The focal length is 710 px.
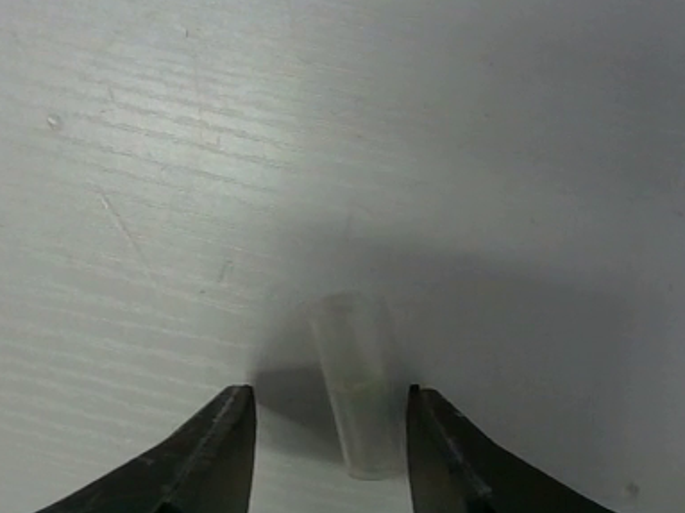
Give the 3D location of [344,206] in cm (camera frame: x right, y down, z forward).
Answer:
(0.0, -0.9, 13.3)

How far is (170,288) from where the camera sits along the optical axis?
0.145m

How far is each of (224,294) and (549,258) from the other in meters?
0.064

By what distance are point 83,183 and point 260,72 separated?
0.140 ft

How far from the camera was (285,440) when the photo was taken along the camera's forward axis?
155 millimetres

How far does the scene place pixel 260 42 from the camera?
0.407ft

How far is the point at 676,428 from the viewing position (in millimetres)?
139

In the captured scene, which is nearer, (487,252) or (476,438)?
(476,438)

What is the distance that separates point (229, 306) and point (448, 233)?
0.047m

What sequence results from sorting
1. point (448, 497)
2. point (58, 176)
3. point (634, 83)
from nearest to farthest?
point (448, 497)
point (634, 83)
point (58, 176)

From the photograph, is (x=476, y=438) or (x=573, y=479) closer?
(x=476, y=438)

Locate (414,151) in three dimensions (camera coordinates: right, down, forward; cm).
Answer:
(1.3, -1.9, 12.7)

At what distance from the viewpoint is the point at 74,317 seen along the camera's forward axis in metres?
0.151

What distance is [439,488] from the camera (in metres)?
0.098

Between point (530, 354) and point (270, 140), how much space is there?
0.065 m

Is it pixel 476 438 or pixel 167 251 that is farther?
pixel 167 251

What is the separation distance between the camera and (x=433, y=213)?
0.428ft

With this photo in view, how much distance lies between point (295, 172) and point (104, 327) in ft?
0.184

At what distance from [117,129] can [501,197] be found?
0.238ft

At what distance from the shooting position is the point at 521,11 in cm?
11.6

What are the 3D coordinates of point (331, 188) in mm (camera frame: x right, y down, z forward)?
(-2, -12, 132)

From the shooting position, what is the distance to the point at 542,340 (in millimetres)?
137

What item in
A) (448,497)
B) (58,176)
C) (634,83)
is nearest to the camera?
(448,497)
